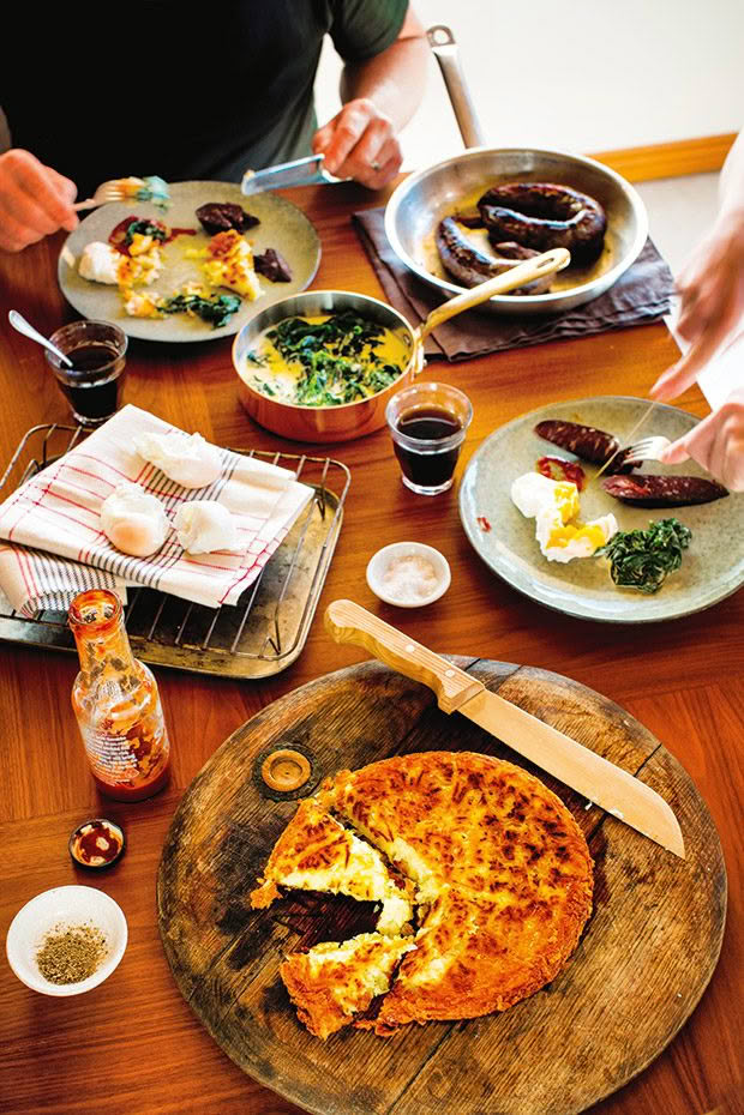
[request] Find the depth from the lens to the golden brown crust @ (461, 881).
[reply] 1.12 meters
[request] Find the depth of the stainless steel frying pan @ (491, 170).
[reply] 1.67 meters
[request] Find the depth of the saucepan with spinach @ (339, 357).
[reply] 1.46 meters
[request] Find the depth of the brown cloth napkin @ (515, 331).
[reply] 1.52 meters
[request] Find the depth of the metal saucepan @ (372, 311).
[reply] 1.48 meters
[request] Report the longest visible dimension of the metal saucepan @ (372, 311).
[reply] 0.32 meters
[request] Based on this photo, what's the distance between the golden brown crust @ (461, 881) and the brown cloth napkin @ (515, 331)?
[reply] 0.60 meters
